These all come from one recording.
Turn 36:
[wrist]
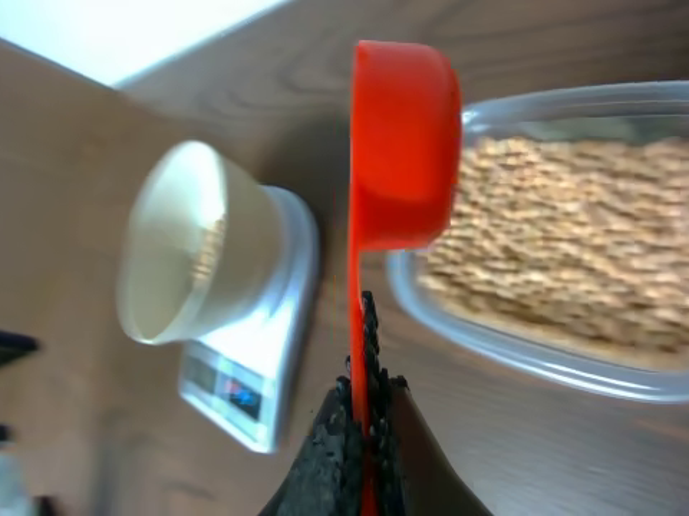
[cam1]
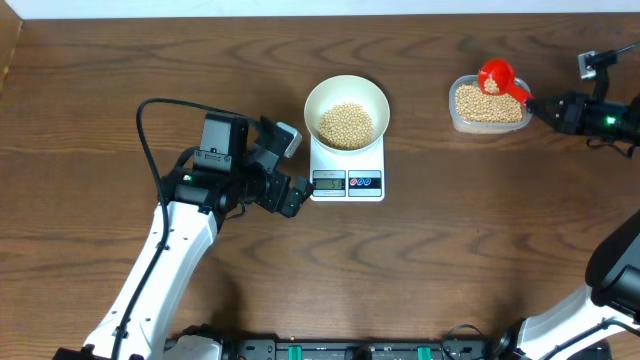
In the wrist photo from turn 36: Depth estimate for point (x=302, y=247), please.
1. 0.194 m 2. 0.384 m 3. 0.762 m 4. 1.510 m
2. 0.384 m
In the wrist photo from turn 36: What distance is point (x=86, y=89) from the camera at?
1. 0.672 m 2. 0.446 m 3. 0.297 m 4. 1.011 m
4. 1.011 m
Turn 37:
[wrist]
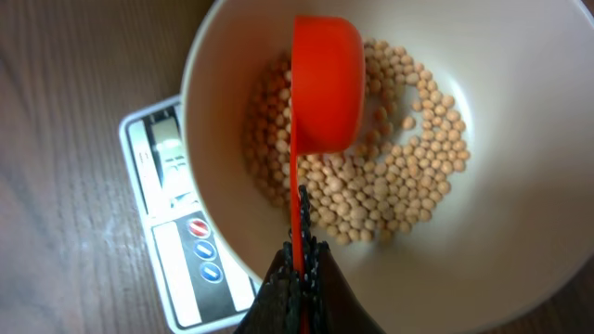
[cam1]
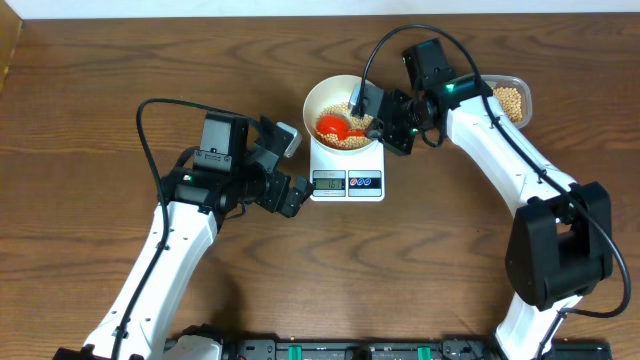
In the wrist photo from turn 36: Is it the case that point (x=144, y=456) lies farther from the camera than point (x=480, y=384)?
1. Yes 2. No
1. Yes
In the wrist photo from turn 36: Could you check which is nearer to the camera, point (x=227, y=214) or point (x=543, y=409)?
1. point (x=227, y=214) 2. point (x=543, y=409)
2. point (x=543, y=409)
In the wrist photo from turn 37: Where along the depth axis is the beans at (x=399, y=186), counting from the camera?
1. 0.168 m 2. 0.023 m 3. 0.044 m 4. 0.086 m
1. 0.168 m
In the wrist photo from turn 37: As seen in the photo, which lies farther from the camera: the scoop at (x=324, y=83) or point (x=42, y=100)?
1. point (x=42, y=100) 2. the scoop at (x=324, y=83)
1. point (x=42, y=100)
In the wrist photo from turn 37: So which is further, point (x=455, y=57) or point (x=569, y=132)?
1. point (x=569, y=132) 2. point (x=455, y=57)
2. point (x=455, y=57)
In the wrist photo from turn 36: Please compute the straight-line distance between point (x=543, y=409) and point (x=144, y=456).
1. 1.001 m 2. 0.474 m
2. 0.474 m
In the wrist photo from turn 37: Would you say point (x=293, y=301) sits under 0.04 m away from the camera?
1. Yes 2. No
2. No
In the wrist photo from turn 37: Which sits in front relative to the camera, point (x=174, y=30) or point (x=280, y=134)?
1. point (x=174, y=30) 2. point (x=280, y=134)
2. point (x=280, y=134)
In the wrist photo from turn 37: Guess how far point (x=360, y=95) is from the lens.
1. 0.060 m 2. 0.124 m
2. 0.124 m
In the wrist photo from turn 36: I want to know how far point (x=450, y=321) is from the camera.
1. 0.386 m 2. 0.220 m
2. 0.220 m
